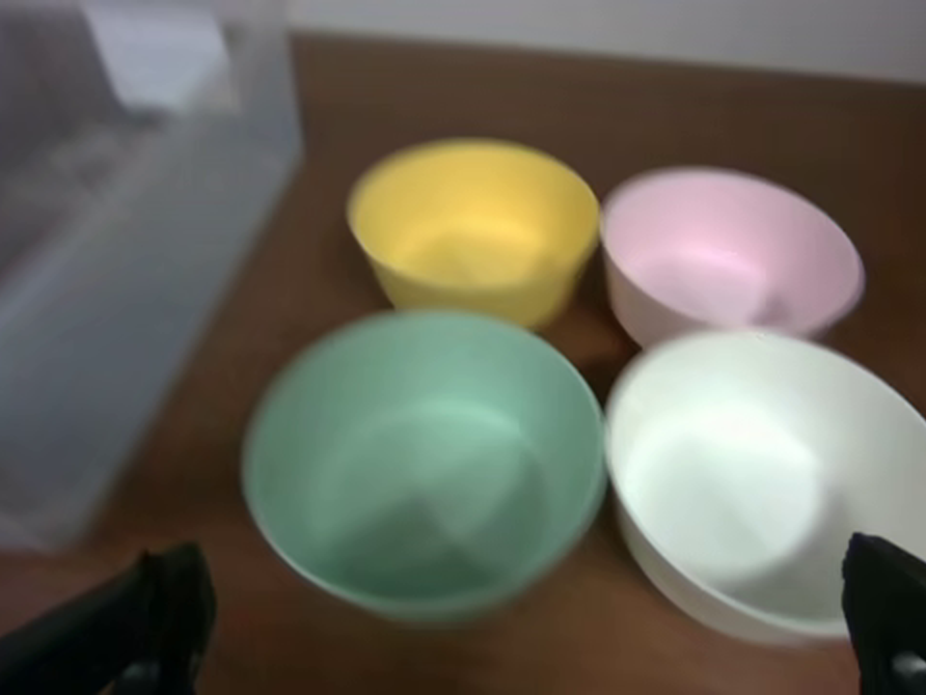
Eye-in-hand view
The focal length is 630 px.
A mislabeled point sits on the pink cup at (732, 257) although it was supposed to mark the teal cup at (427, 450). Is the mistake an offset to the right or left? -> Right.
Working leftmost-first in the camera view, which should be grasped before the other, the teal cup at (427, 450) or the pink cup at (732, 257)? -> The teal cup.
